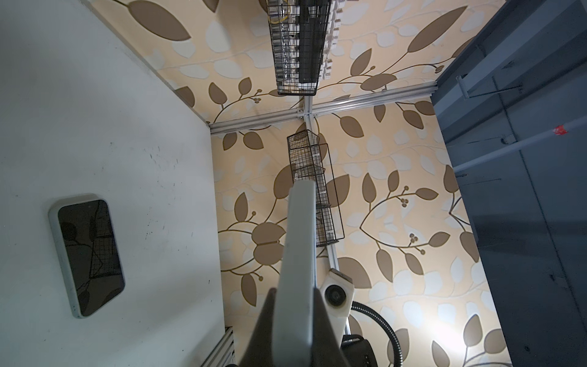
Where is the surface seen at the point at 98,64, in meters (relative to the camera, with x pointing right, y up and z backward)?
(-0.350, 0.201, -0.369)

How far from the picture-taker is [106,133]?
0.36 meters

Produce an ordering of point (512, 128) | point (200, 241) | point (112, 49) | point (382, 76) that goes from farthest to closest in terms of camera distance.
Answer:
point (512, 128), point (382, 76), point (200, 241), point (112, 49)

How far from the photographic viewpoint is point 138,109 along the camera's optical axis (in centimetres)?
45.0

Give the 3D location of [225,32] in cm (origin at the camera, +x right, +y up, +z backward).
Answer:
(-16.2, 34.0, -49.4)

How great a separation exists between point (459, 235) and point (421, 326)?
1.092 ft

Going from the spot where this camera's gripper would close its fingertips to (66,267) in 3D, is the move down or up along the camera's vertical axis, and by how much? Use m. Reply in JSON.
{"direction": "down", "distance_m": 0.052}

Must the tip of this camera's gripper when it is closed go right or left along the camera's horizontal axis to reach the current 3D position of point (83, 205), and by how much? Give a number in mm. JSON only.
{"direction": "left", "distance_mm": 305}

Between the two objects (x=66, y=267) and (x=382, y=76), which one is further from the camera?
(x=382, y=76)

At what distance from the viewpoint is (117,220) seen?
14.05 inches

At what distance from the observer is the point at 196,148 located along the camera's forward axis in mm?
680

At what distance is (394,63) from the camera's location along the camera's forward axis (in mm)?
693

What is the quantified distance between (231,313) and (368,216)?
607 mm

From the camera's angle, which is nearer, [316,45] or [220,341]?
[316,45]

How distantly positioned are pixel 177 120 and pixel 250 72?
0.26 meters

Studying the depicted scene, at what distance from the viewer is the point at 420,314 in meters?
0.71

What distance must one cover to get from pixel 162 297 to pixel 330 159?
0.67 meters

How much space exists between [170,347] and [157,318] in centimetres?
7.3

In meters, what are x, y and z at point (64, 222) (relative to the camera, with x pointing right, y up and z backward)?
(-0.302, -0.049, -0.271)

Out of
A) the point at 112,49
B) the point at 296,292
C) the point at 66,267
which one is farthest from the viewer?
the point at 112,49

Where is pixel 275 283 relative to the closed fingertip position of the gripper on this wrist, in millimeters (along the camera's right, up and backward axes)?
(-65, -299, -667)

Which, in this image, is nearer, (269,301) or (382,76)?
(269,301)

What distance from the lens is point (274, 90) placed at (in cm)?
72.2

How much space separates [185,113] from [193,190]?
235 millimetres

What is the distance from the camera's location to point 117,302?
0.33 metres

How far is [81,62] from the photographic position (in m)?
0.34

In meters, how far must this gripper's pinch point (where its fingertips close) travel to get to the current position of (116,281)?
0.38
